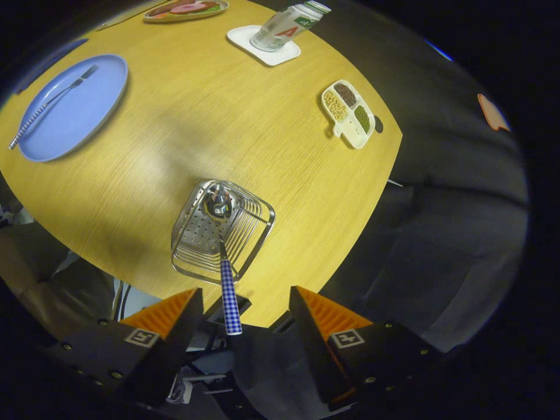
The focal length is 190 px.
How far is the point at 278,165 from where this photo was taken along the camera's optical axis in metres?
0.292

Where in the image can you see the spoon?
(225, 256)

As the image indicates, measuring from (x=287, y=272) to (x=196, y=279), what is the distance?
161 mm

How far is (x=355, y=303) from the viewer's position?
595 millimetres

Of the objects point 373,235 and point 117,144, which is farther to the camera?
point 373,235

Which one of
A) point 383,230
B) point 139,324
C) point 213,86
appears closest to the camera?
point 139,324

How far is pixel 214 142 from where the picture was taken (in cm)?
23.7

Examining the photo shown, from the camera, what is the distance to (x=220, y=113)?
0.233m

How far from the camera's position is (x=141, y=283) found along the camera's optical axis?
20.4 cm

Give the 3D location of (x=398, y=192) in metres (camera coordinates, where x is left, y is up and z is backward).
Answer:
(-0.481, 0.085, -0.659)

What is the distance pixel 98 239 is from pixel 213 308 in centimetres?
22.1

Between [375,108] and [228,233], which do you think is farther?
[375,108]

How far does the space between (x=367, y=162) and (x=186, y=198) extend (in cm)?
39.3

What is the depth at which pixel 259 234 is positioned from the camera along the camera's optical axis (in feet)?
0.945

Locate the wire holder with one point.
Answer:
[255,224]

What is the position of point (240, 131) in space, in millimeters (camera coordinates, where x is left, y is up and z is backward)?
(53, 132, -253)

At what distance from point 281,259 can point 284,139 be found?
229mm

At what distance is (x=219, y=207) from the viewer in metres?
0.245

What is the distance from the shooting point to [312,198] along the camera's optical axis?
13.12 inches
